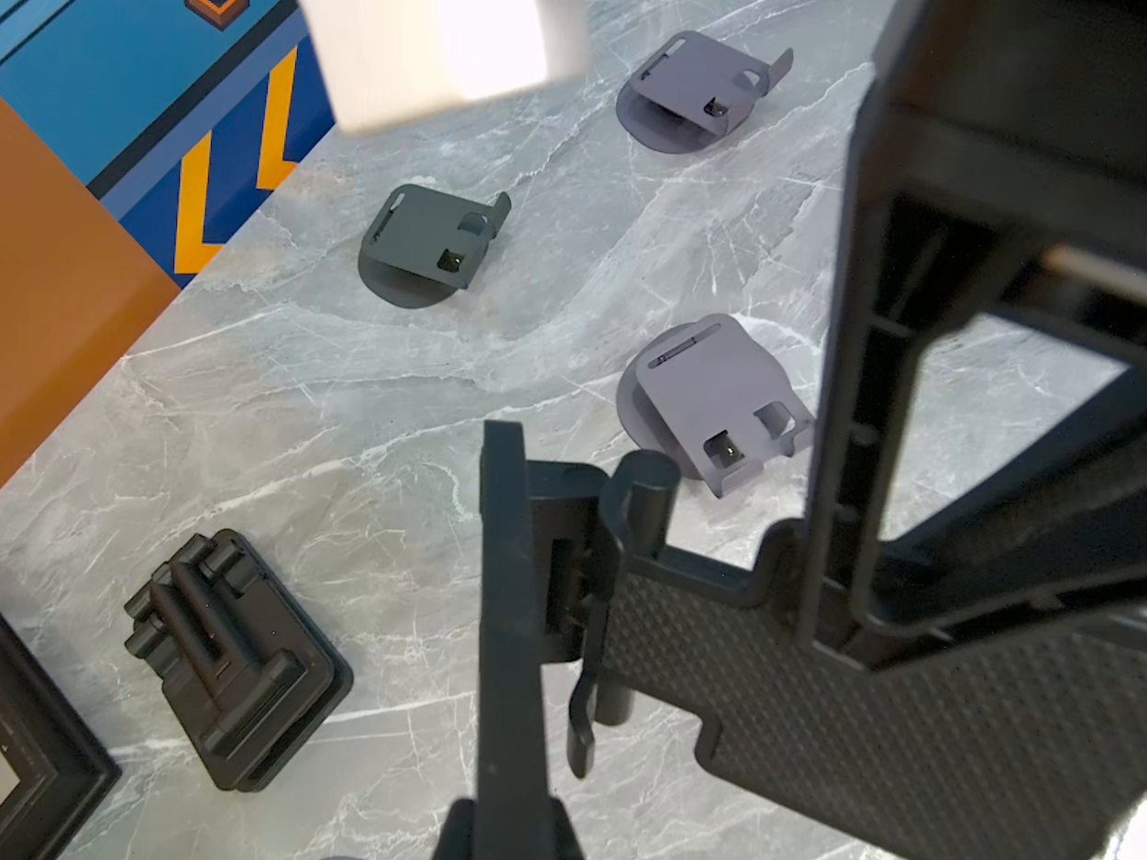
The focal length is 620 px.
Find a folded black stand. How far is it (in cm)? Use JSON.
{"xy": [234, 655], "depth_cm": 27.8}
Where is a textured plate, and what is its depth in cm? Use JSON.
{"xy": [964, 751], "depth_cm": 9.7}
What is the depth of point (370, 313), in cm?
38.3
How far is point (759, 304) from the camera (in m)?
0.333
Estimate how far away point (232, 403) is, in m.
0.377
